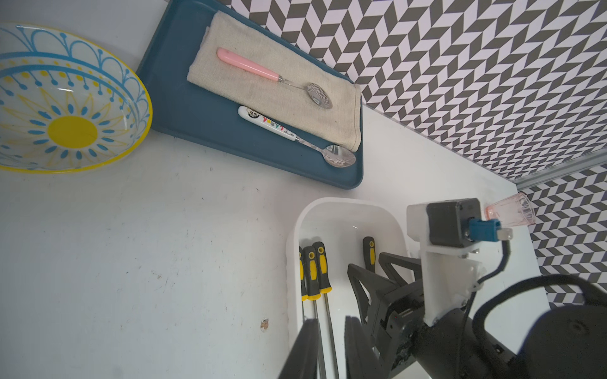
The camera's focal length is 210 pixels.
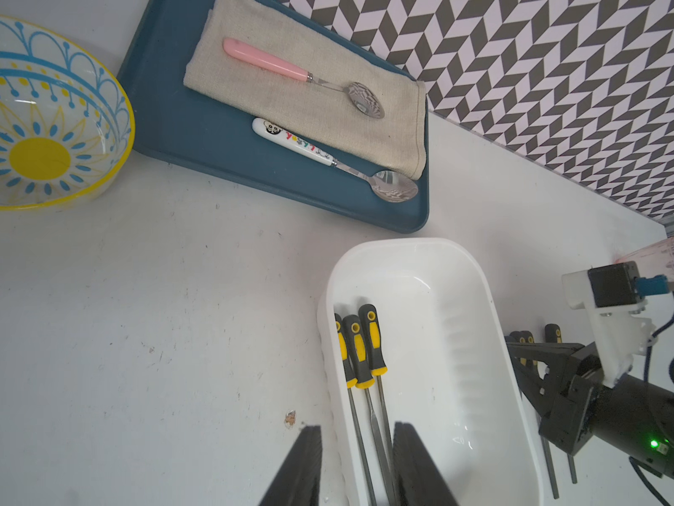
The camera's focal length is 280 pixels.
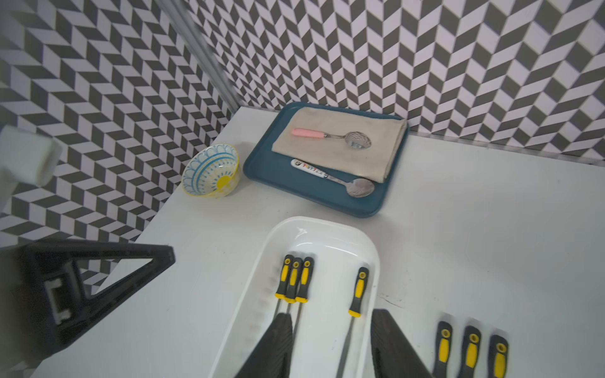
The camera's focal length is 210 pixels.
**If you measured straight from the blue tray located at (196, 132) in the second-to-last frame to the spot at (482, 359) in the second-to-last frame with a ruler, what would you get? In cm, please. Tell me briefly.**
Roughly 35.2 centimeters.

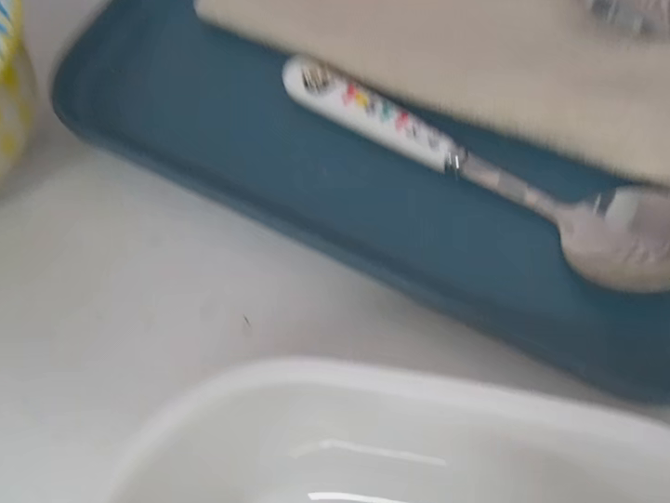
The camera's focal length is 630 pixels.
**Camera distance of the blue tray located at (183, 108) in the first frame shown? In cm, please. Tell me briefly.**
Approximately 27.8 centimeters.

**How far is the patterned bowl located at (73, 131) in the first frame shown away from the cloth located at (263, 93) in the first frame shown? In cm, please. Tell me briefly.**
roughly 22.1 centimeters

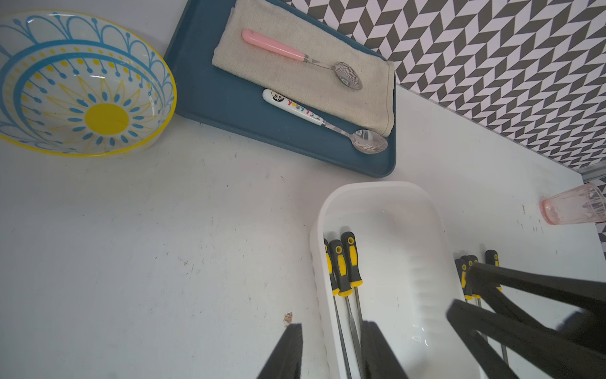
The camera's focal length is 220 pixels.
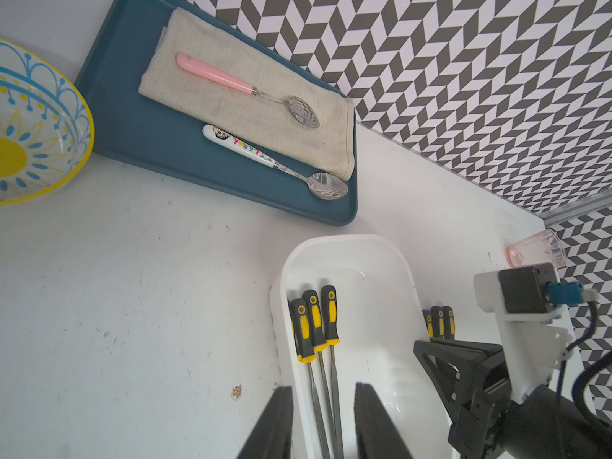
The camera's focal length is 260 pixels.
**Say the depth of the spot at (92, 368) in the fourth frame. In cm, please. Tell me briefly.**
Its depth is about 23.4 centimeters.

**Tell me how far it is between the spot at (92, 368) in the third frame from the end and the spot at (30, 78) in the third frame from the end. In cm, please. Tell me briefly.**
About 12.9 centimeters.

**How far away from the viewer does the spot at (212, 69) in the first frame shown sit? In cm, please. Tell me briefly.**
Estimated at 30.0 centimeters.

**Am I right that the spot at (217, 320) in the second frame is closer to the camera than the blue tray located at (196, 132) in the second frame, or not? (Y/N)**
Y

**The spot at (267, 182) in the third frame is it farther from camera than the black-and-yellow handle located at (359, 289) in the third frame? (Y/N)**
Y

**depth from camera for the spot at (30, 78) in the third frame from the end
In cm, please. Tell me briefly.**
Maybe 28.7 centimeters.

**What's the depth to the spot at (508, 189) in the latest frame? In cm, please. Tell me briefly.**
Roughly 66.3 centimeters from the viewpoint.

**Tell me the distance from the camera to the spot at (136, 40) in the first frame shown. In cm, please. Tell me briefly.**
Depth: 27.9 centimeters.

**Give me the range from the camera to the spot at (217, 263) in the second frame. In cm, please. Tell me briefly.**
It's 25.4 centimeters away.

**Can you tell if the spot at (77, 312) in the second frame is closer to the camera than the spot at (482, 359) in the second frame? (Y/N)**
Y

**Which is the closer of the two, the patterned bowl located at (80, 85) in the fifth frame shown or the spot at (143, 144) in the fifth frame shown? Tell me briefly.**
The spot at (143, 144) in the fifth frame shown.

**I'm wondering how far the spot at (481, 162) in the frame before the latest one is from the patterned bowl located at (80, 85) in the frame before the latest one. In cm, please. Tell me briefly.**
Approximately 66.1 centimeters.

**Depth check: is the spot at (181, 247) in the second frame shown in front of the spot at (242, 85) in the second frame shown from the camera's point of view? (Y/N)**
Y

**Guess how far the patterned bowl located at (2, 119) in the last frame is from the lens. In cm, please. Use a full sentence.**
The patterned bowl located at (2, 119) in the last frame sits about 22.2 centimeters away.

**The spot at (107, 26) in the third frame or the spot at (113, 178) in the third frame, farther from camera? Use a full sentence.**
The spot at (113, 178) in the third frame is the farther one.

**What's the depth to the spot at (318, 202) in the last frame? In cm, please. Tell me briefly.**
Its depth is about 36.7 centimeters.

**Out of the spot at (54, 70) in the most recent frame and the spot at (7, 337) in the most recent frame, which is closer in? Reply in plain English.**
Going with the spot at (7, 337) in the most recent frame.

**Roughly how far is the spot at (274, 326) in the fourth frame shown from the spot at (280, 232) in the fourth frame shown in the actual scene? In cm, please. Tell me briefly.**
Around 3.4 centimeters, point to point.

